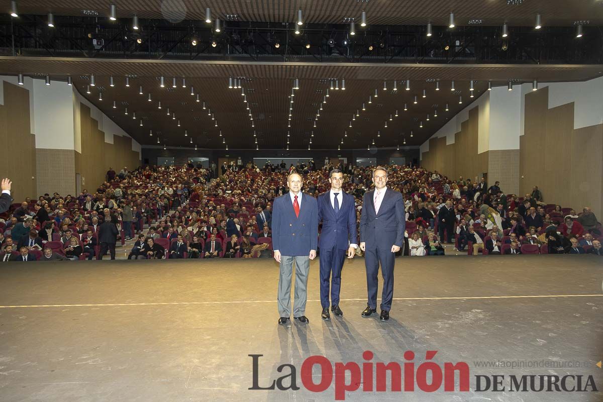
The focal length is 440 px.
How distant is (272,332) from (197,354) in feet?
2.40

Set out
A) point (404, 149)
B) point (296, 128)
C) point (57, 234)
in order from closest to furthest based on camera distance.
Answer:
point (57, 234), point (296, 128), point (404, 149)

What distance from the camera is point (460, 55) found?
53.4ft

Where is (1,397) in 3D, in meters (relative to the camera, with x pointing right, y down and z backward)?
(-1.88, 1.23, -2.74)

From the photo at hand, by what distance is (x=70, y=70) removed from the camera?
14.8 meters

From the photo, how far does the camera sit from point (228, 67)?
14.7 metres

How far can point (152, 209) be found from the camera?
1659 centimetres

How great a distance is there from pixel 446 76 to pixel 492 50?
186 centimetres

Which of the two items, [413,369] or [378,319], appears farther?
[378,319]

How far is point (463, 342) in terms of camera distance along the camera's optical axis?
355 cm

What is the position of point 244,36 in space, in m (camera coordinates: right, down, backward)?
(-1.94, -5.63, -15.02)

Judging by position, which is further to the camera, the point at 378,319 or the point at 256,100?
the point at 256,100

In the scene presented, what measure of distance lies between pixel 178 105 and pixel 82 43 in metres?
9.14

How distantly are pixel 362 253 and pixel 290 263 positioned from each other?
2.91m

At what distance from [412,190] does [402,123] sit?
35.9 feet

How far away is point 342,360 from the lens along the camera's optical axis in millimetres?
3264

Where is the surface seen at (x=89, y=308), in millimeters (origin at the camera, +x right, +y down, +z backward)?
(-2221, 1130, -4586)

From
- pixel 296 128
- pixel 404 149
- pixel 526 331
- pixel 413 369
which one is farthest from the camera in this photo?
pixel 404 149

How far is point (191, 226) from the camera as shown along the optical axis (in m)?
10.6

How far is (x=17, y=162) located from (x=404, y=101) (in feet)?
58.9

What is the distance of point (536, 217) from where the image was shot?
11.4 metres

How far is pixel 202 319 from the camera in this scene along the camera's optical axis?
166 inches

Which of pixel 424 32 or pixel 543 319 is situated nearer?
pixel 543 319
